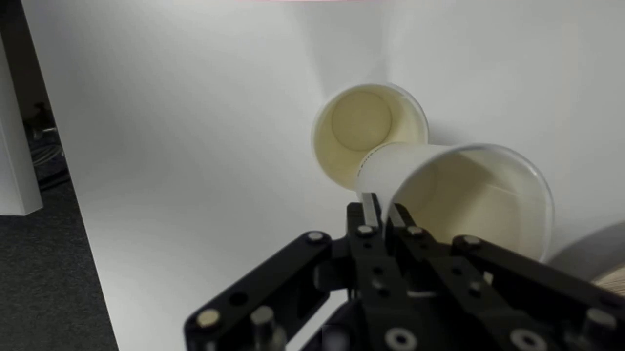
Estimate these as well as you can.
**Question:** Quick one: depth of the held cup @ 469,209? A rough figure will do.
**Answer:** 206 mm.

**Question:** Let me check the distance from the held cup @ 469,209 to the standing cup @ 361,120. A rough figure will do.
**Answer:** 139 mm.

**Question:** Has the point at 174,298 got more than 300 mm of space between it and the camera?
**Answer:** Yes.

**Question:** Compute the depth of the standing cup @ 361,120 in camera coordinates. A rough figure will do.
**Answer:** 314 mm.

**Question:** Which has the larger distance to the camera, the point at 281,112 or the point at 218,277?
**Answer:** The point at 218,277.

**Question:** Tell me how far into the scene the point at 137,130 sits, measured from the camera. A rough figure will do.
**Answer:** 339 mm.

**Question:** Which object has the greater depth, the point at 460,211 or the point at 138,285?
**Answer:** The point at 138,285.

**Question:** Give me the direct distance from the point at 281,112 to the point at 132,188. A rough figure will do.
**Answer:** 183 mm.

